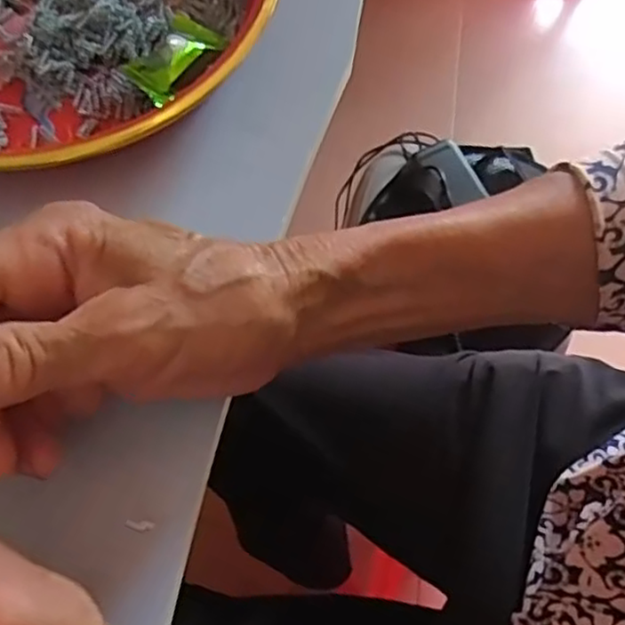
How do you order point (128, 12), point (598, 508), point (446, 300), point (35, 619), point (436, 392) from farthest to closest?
point (436, 392), point (598, 508), point (128, 12), point (446, 300), point (35, 619)

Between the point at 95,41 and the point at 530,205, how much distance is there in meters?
0.197

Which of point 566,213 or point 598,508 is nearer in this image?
point 566,213

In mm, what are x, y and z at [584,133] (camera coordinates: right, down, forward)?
(644, -423, 1606)

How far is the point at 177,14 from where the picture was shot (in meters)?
0.309

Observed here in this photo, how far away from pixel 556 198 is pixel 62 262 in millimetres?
179

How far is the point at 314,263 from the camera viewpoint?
223 millimetres

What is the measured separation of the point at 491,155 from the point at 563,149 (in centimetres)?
92.2

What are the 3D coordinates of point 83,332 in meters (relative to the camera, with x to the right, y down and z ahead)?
(-0.063, 0.006, 0.187)

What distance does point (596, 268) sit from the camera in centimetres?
26.6

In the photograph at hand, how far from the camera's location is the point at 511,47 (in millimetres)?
1430

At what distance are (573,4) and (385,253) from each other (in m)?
1.415

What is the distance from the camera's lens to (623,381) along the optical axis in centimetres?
42.9

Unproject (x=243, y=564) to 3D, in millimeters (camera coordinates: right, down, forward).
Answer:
(-77, 279, 756)

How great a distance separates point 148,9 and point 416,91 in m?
1.219

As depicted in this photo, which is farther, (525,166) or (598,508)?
(525,166)

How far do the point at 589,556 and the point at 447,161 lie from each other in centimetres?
48.9

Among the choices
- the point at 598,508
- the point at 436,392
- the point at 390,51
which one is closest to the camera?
the point at 598,508

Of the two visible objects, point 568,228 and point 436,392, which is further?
point 436,392

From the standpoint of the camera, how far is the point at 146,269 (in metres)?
0.199

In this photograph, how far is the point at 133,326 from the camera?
0.618ft

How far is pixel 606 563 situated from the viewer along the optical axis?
321 mm

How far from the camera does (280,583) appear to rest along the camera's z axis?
75.3 cm
